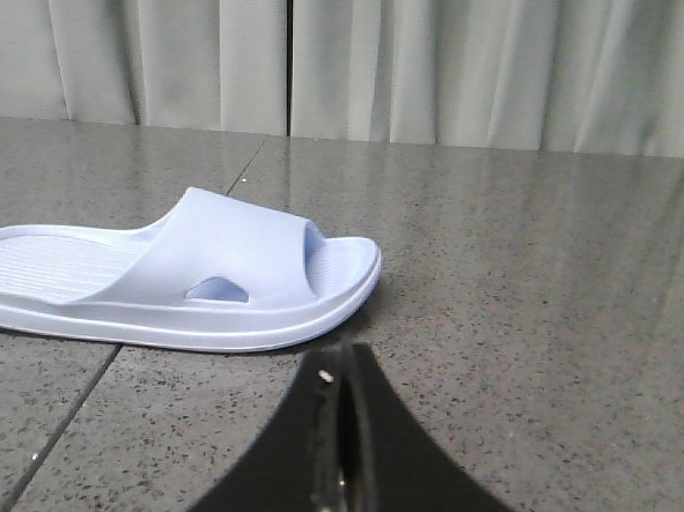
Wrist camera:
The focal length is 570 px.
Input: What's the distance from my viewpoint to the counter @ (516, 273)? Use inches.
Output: about 15.5 inches
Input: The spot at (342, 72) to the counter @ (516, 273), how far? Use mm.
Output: about 397 millimetres
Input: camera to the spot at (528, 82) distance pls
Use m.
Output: about 0.686 metres
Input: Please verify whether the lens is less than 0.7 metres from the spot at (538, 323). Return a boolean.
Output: true
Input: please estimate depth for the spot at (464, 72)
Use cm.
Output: about 69.2 centimetres
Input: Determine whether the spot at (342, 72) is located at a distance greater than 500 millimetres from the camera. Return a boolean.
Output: true
